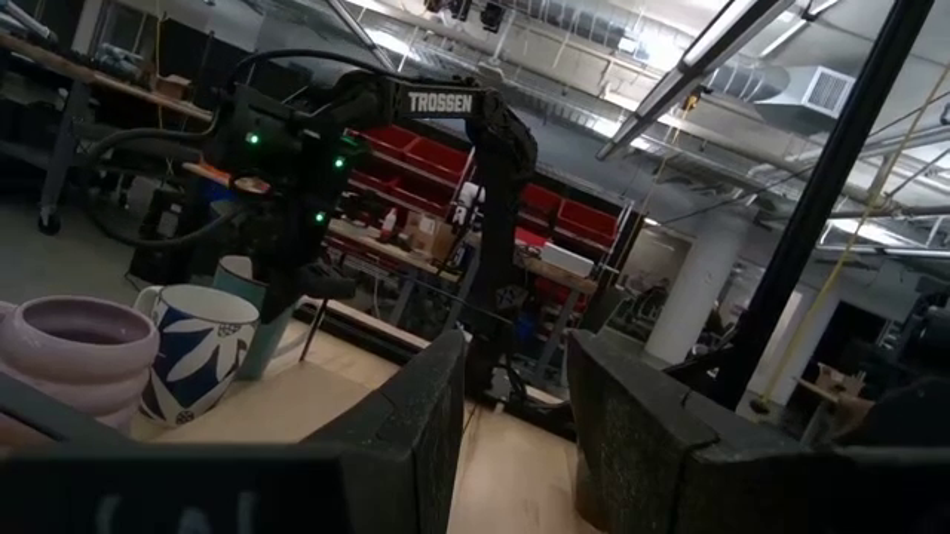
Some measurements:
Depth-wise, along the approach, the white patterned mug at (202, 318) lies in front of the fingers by 10in.
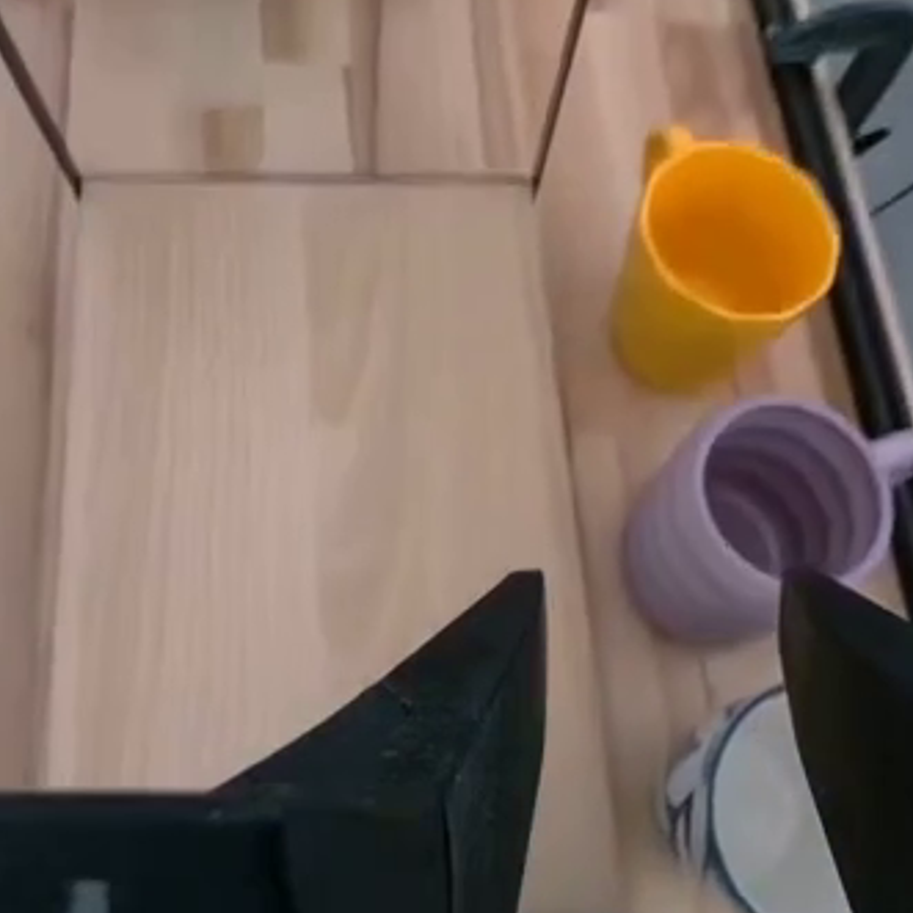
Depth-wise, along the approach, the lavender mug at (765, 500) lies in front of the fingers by 10in.
